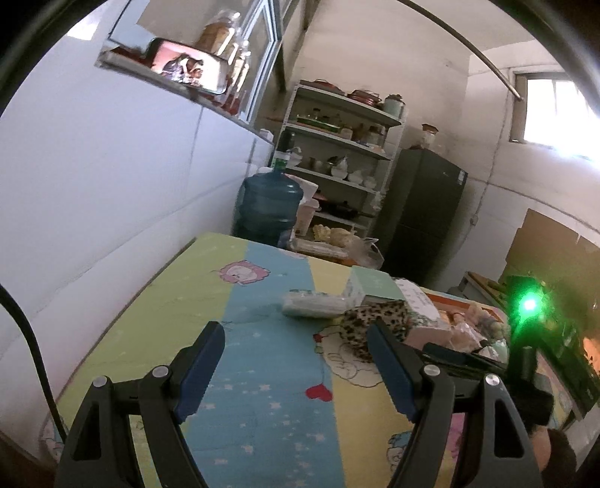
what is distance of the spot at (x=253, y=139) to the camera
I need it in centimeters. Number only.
84.5
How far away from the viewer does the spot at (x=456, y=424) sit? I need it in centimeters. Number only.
17.4
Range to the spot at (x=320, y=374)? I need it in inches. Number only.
8.9
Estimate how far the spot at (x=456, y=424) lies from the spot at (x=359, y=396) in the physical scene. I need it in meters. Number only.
0.140
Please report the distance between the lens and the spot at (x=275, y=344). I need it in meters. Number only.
0.252
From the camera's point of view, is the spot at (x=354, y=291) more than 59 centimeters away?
no
